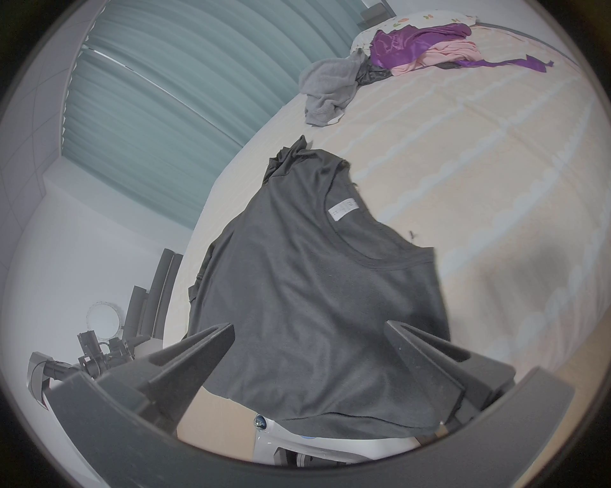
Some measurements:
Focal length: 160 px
Tell me how far into the scene point (175, 200) sits, measured from the camera.
Estimated at 181 centimeters.
What's the z-distance of point (217, 136) from the camera?
The depth is 129 centimeters.
How far is point (180, 209) to point (184, 163)?
About 79 centimeters apart.
Estimate depth: point (269, 100).
It's roughly 111 centimeters from the lens.
point (180, 209) or point (217, 375) nearer to camera
That would be point (217, 375).
What's the range from the camera to point (326, 376)?
Roughly 12 centimeters from the viewpoint.
